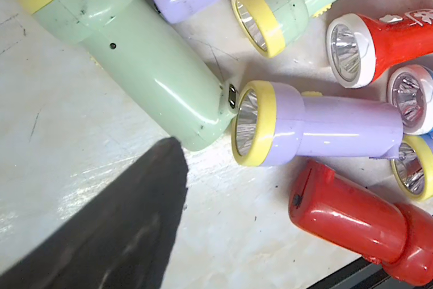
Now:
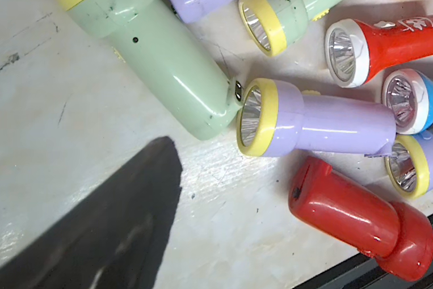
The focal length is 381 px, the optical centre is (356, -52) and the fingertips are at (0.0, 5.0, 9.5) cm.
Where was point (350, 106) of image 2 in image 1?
[355, 107]
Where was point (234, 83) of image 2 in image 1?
[228, 87]
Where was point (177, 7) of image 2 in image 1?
[160, 6]
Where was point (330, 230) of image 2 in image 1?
[334, 238]
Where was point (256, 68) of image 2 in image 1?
[252, 69]
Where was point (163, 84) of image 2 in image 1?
[147, 93]
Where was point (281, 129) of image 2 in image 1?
[280, 136]
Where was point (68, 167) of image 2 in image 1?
[44, 184]
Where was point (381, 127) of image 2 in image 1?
[387, 128]
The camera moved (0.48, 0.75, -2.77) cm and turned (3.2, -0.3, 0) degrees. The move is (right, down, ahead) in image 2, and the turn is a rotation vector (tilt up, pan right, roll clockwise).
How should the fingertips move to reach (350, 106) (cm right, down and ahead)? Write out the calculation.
Same point in image 1: (355, 107)
Lens distortion: small
Without the rotation = (355, 107) rotated by (-3.2, 0.3, 0) degrees = (357, 133)
Parallax in y = 133 - 106 = 27 px
Pixels from centre = 133 - (-52) = 185 px
Depth = (focal length · move down - pixels from centre · move ahead) / parallax = (381 · 0.75 - 185 · (-2.77)) / 27 = (285.75 - (-512.45)) / 27 = 798.2 / 27 = 29.6 cm
Right of the camera ≈ -0.4 cm
Down from the camera ≈ 11.5 cm
From the fingertips = (right, down, depth) - fingertips = (-0.4, 11.5, 29.6) - (0.0, 5.0, 9.5) = (-0.4, 6.5, 20.1) cm
Between the fingers? no
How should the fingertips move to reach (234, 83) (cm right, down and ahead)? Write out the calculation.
Same point in image 1: (228, 87)
Lens distortion: small
Without the rotation = (228, 87) rotated by (-3.2, 0.3, 0) degrees = (227, 111)
Parallax in y = 111 - 83 = 28 px
Pixels from centre = 111 - (-52) = 163 px
Depth = (focal length · move down - pixels from centre · move ahead) / parallax = (381 · 0.75 - 163 · (-2.77)) / 28 = (285.75 - (-451.51)) / 28 = 737.26 / 28 = 26.3 cm
Right of the camera ≈ -8.5 cm
Down from the camera ≈ 8.8 cm
From the fingertips = (right, down, depth) - fingertips = (-8.5, 8.8, 26.3) - (0.0, 5.0, 9.5) = (-8.5, 3.8, 16.8) cm
Between the fingers? no
